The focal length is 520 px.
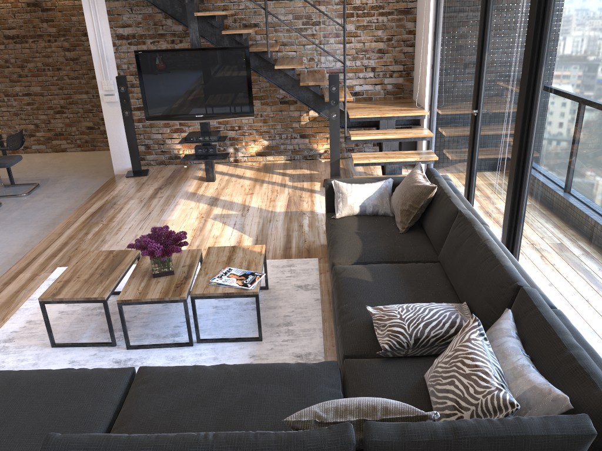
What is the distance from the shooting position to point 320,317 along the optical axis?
3.39 meters

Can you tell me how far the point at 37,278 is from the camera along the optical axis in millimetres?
4080

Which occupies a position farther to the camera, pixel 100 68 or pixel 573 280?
pixel 100 68

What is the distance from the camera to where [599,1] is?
2.52 meters

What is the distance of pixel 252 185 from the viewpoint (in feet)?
19.6

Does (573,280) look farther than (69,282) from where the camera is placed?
No

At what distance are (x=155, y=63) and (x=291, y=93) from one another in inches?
61.0

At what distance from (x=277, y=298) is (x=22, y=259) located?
2.53 metres

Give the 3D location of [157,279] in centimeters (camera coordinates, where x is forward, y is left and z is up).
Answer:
(322, 89, -28)

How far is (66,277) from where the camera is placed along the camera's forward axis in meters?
3.29

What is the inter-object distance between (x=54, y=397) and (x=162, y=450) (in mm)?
942

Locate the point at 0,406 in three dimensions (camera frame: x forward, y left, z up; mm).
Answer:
(2187, 1261, -727)

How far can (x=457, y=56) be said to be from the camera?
4845mm

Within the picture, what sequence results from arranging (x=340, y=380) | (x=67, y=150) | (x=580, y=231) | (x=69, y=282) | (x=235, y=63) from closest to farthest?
(x=340, y=380)
(x=580, y=231)
(x=69, y=282)
(x=235, y=63)
(x=67, y=150)

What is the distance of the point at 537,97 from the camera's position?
127 inches

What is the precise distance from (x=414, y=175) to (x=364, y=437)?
8.38ft

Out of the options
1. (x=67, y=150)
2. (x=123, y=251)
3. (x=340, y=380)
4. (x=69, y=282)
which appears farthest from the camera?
(x=67, y=150)

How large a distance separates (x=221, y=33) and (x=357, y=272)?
3.85m

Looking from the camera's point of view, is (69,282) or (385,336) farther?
(69,282)

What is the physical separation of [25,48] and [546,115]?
25.6 ft

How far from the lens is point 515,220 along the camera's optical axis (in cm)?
360

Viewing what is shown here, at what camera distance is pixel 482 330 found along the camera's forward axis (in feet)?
6.76

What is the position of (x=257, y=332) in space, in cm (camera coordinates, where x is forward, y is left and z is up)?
(327, 27, -62)
